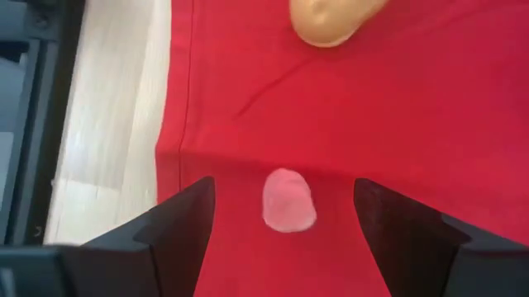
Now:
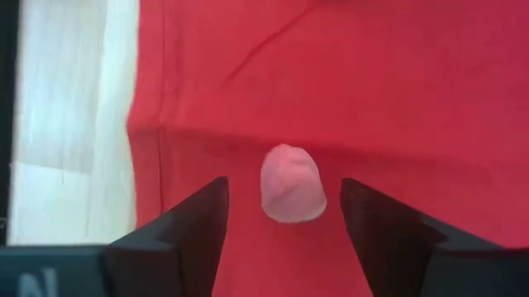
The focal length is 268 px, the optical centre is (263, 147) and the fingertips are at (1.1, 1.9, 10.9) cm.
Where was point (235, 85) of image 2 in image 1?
[244, 119]
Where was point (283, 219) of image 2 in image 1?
[280, 228]
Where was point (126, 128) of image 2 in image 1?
[154, 151]
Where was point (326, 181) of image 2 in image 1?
[316, 199]
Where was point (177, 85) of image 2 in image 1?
[197, 118]
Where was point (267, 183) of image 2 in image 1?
[267, 199]
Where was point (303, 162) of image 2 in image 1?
[298, 182]
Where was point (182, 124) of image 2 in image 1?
[200, 149]
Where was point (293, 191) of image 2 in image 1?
[289, 206]
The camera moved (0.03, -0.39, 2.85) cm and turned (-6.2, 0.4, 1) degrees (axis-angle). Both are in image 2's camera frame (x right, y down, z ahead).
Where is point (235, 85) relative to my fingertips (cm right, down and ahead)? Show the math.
Same point in image 1: (244, 119)
Lens distortion: small
Without the rotation = (244, 119) rotated by (6.2, -0.4, -1) degrees = (241, 90)
Shift in x = 241 - 235 = 6 px, too small to triangulate
Depth ≈ 12.7 cm
Right of the camera = (x - centre x) · depth / focal length = (235 - 263) · 12.7 / 268 = -1.3 cm
Down from the camera = (y - centre y) · depth / focal length = (85 - 147) · 12.7 / 268 = -2.9 cm
From the fingertips = (right, down, depth) - fingertips = (-1.3, -2.9, 12.7) - (1.1, 1.9, 10.9) = (-2.4, -4.8, 1.8) cm
Would the fingertips close on that exact spot? no
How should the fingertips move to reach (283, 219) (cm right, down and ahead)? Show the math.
Same point in image 1: (280, 228)
Lens distortion: small
Without the rotation = (280, 228) rotated by (6.2, -0.4, -1) degrees = (279, 197)
Shift in y = 197 - 219 = -22 px
Pixels from centre = 197 - 147 = 50 px
Depth = (focal length · move down - pixels from centre · move ahead) / shift = (268 · (-0.39) - 50 · 2.85) / (-22) = (-104.52 - 142.5) / (-22) = -247.02 / (-22) = 11.2 cm
Right of the camera = (x - centre x) · depth / focal length = (283 - 263) · 11.2 / 268 = 0.8 cm
Down from the camera = (y - centre y) · depth / focal length = (219 - 147) · 11.2 / 268 = 3.0 cm
From the fingertips = (right, down, depth) - fingertips = (0.8, 3.0, 11.2) - (1.1, 1.9, 10.9) = (-0.3, 1.1, 0.3) cm
Would the fingertips close on that exact spot? maybe
